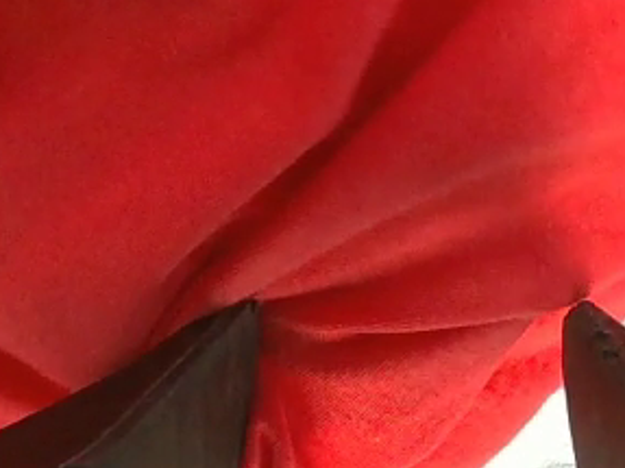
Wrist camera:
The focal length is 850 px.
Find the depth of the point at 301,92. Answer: 5 inches
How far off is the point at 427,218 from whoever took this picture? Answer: 5 inches
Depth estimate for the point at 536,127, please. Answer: 5 inches
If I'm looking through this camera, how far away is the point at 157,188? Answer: 5 inches
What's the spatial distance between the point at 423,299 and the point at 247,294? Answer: 1 inch
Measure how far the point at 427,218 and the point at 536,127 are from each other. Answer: 1 inch
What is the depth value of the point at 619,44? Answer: 5 inches
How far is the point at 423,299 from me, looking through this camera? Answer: 5 inches
